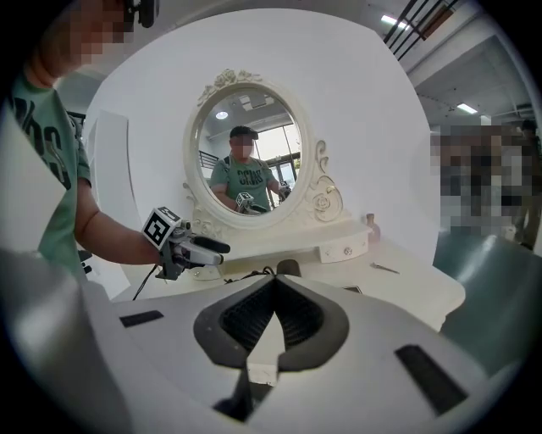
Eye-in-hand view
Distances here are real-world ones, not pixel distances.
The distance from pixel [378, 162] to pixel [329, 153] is 21cm.
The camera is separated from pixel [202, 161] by 52cm.
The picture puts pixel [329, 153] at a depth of 42cm.
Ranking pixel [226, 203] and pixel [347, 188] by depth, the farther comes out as pixel [226, 203].
